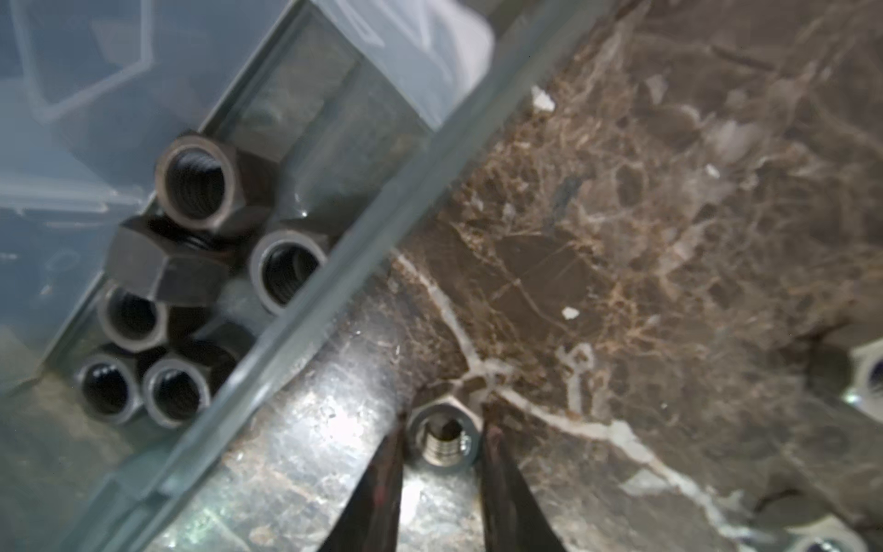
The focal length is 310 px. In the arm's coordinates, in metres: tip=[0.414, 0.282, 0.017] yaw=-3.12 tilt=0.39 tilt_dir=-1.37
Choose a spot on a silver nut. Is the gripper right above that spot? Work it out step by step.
Silver nut: pixel (442, 436)
Where the gripper would land: (441, 450)
Gap right in the image ≈ 0.000 m
Gap up in the image ≈ 0.003 m
Image right, in the arm's axes = (cos(yaw), sin(yaw)) = (cos(-3.12), sin(-3.12)) = (-1.000, -0.022)
Image up, in the arm's axes = (-sin(yaw), cos(yaw)) = (0.022, -1.000)
Move = gap right × image right + gap up × image up = 0.000 × (-1.000, -0.022) + 0.003 × (0.022, -1.000) = (0.000, -0.003) m
Target = tip + move = (0.414, 0.282) + (0.000, -0.003) = (0.414, 0.279) m
Distance to move = √(0.000² + (-0.003)²) = 0.003 m
Lined up (within 0.02 m)? 0.003 < 0.02, so yes
